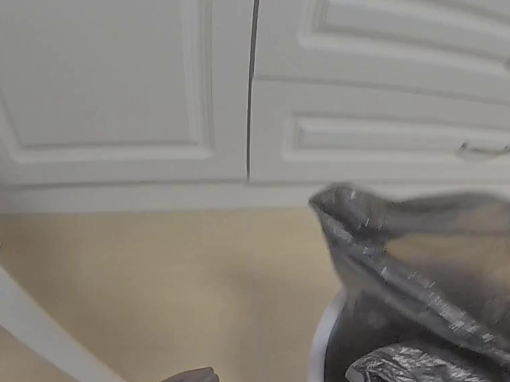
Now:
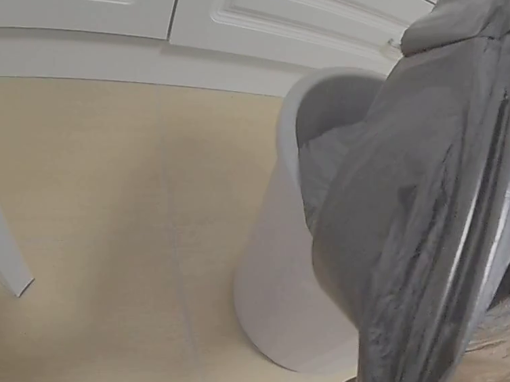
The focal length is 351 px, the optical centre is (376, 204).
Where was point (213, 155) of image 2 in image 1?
[299, 280]
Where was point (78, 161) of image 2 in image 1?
[183, 295]
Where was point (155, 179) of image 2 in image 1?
[247, 309]
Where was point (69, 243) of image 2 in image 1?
[177, 370]
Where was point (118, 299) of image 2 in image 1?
out of view
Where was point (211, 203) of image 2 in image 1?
[296, 329]
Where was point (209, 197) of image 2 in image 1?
[294, 324]
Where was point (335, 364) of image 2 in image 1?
out of view
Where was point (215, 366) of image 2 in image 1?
out of view
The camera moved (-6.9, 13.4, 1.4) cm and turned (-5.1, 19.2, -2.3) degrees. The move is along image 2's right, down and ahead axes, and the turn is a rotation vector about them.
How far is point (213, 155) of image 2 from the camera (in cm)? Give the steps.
Same point in image 1: (299, 280)
Lens distortion: too large to triangulate
Depth by eye ≈ 46.1 cm
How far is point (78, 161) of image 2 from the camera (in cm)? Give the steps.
Same point in image 1: (183, 295)
Lens distortion: too large to triangulate
Depth by eye ≈ 34.1 cm
